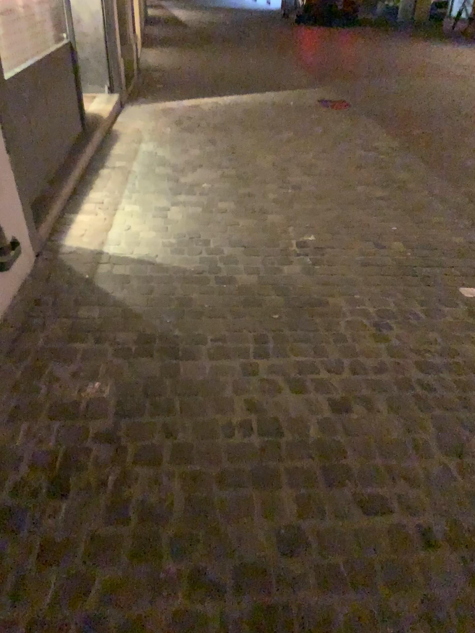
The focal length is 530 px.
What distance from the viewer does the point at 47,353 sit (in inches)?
80.6

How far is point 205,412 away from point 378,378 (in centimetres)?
69

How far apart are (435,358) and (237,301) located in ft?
2.93

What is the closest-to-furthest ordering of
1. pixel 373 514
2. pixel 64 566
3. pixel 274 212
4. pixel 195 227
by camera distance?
pixel 64 566
pixel 373 514
pixel 195 227
pixel 274 212

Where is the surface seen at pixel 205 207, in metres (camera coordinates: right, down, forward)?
(-0.20, -0.66, 3.44)

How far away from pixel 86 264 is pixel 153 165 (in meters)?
1.70

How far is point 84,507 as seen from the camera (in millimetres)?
1464

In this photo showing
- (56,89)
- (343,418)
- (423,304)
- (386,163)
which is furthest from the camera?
(386,163)

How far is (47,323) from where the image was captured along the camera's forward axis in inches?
87.4

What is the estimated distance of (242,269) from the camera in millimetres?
2732

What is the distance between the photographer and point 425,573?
1.35 meters

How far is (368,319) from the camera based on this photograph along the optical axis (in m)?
2.38

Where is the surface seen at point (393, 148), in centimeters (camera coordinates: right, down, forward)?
(148, -152, 497)

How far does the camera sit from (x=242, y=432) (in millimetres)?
1739

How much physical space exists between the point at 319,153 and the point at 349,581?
397 centimetres

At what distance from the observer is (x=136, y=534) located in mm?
1399

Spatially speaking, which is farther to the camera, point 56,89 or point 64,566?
point 56,89

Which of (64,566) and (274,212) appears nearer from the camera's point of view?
(64,566)

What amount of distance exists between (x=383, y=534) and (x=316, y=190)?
9.32ft

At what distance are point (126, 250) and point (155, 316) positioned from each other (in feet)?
2.30

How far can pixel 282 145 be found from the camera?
4820 millimetres

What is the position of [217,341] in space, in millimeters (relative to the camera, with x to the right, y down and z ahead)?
(-78, 130, 2176)

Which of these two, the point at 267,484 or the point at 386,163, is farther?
the point at 386,163
